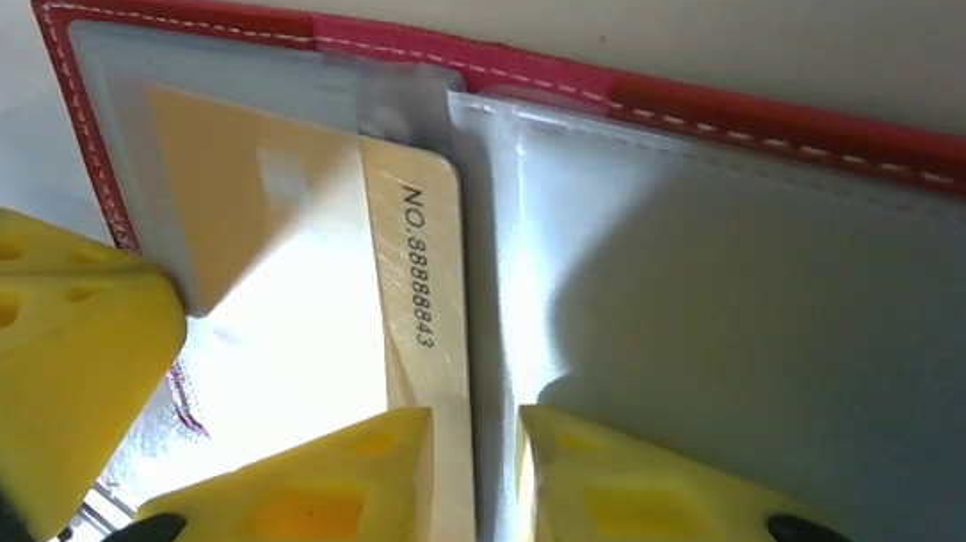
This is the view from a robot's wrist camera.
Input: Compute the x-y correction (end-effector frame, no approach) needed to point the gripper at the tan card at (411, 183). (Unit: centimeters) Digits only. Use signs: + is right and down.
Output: (-0.8, -3.4)
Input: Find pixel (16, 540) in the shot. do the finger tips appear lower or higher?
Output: higher
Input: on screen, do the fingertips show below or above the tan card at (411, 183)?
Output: below
